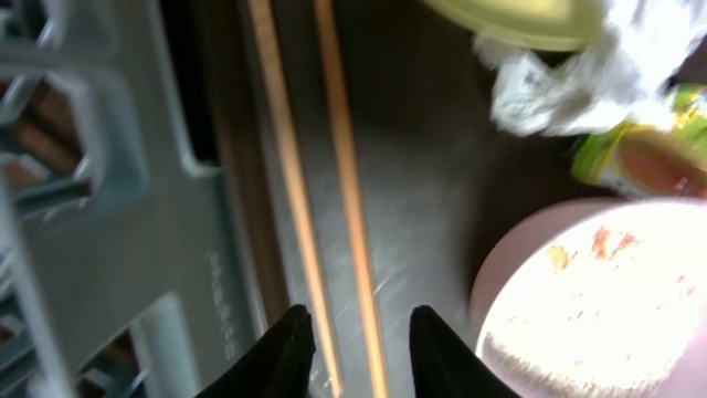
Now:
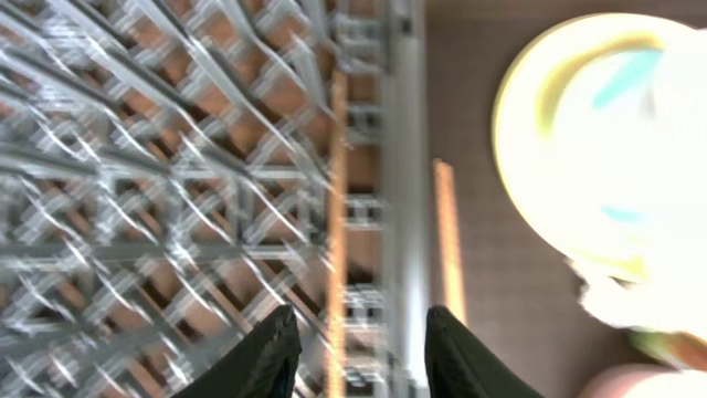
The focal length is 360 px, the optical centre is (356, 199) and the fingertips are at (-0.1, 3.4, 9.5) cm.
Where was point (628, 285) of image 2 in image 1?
[561, 65]
